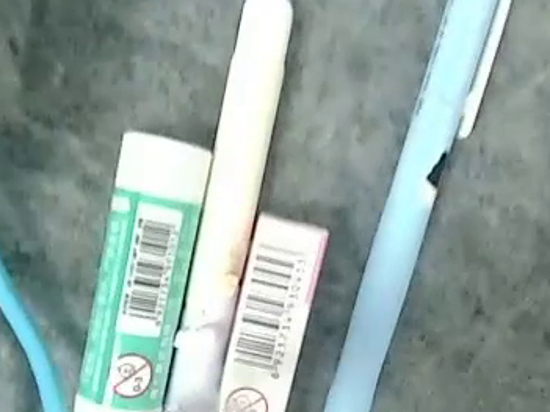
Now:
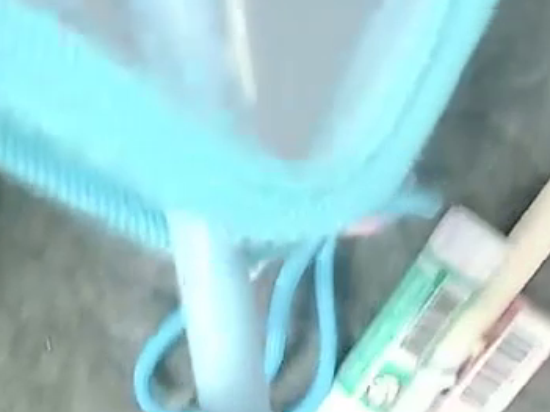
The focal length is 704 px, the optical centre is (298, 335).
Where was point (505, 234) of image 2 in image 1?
[208, 146]
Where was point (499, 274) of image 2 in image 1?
[209, 188]
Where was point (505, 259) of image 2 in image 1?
[204, 165]
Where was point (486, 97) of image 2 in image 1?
[111, 5]
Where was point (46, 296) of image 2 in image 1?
out of view
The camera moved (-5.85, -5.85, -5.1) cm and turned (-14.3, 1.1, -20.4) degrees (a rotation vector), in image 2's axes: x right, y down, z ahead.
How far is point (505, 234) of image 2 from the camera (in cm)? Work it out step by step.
Match in image 1: (208, 146)
Lens distortion: small
Corrected for the turn = (208, 146) rotated by (14.3, -1.1, 20.4) degrees = (297, -83)
Disparity in y = -83 - 234 = -317 px
Pixels from centre = -83 - 335 = -418 px
Depth = (focal length * move down - pixels from centre * move ahead) / disparity = (704 * (-5.85) - (-418) * (-5.1)) / (-317) = (-4118.4 - 2131.8) / (-317) = -6250.2 / (-317) = 19.7 cm
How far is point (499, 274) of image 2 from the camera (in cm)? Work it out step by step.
Match in image 1: (209, 188)
Lens distortion: small
Corrected for the turn = (209, 188) rotated by (14.3, -1.1, 20.4) degrees = (282, -34)
Disparity in y = -34 - 274 = -308 px
Pixels from centre = -34 - 335 = -369 px
Depth = (focal length * move down - pixels from centre * move ahead) / disparity = (704 * (-5.85) - (-369) * (-5.1)) / (-308) = (-4118.4 - 1881.9) / (-308) = -6000.3 / (-308) = 19.5 cm
